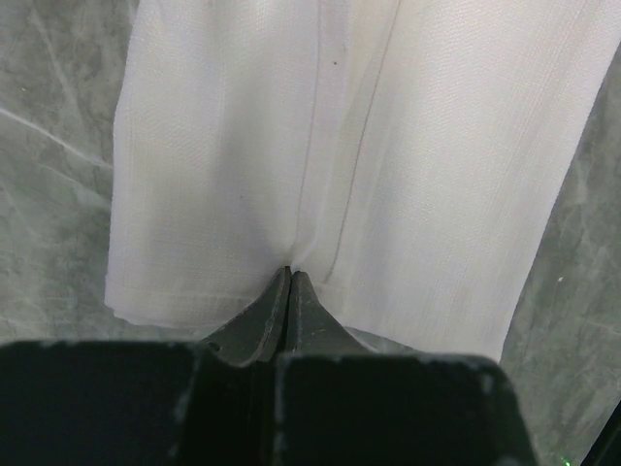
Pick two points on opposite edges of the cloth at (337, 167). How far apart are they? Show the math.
Actual span ≈ 18.2 cm
Opposite edges: (114, 156), (562, 179)
Span in pixels = √((562 - 114)² + (179 - 156)²) = 449 px
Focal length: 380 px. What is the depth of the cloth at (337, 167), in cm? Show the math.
Depth = focal length · actual span / span in pixels = 380 · 18.2 / 449 = 15.4 cm
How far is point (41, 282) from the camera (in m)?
0.142
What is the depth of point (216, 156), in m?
0.132
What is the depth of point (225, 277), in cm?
14.7
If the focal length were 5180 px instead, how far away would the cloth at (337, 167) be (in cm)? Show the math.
Depth = focal length · actual span / span in pixels = 5180 · 18.2 / 449 = 210.0 cm
